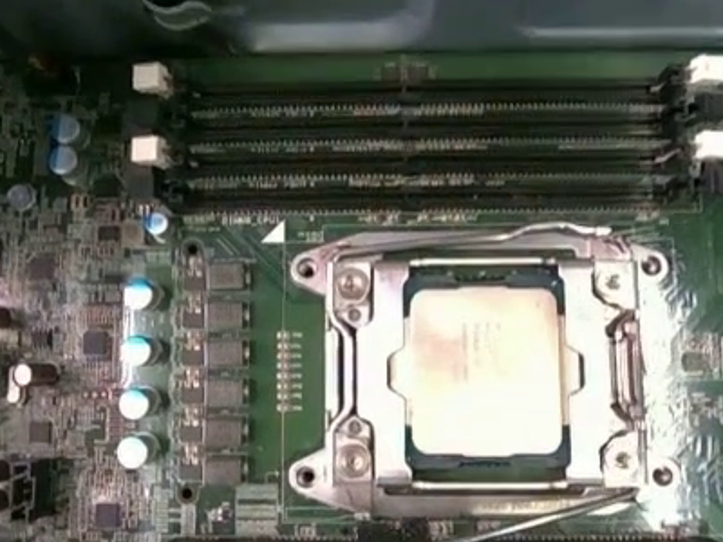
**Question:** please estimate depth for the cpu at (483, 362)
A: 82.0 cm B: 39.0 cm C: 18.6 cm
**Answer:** C

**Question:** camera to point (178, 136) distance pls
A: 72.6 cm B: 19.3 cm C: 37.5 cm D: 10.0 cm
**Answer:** B

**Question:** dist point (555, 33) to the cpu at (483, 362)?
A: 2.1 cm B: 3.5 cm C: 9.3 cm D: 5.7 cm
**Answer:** C

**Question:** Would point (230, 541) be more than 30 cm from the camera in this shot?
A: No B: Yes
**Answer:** A

